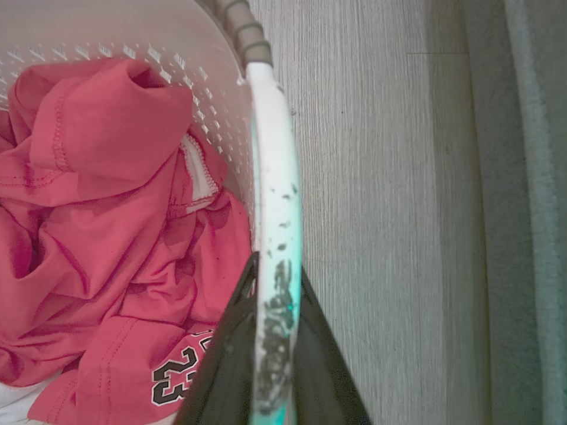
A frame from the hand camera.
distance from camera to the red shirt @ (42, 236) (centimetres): 17.7
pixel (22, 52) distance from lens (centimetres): 15.2
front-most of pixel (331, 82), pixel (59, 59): pixel (59, 59)
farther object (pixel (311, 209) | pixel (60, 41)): pixel (311, 209)
